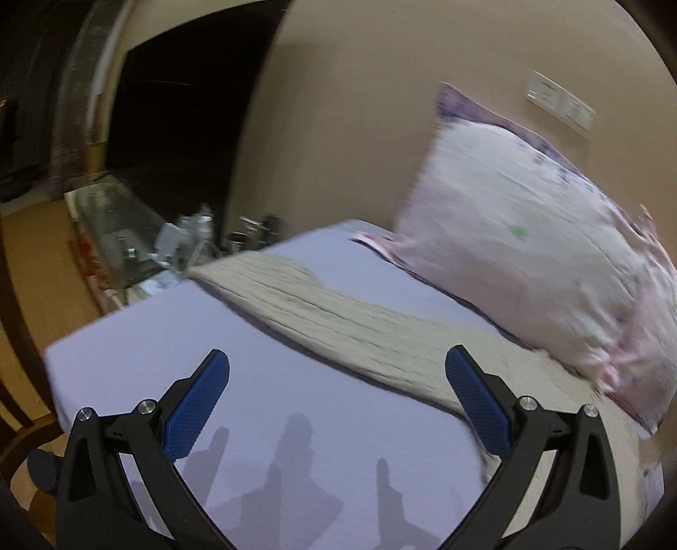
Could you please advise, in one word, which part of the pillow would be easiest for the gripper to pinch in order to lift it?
Corner
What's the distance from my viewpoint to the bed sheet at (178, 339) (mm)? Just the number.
173
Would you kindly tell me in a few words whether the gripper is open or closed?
It is open
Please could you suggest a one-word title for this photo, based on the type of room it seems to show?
Bedroom
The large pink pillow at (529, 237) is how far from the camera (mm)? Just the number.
301
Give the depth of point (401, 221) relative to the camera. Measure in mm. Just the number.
422
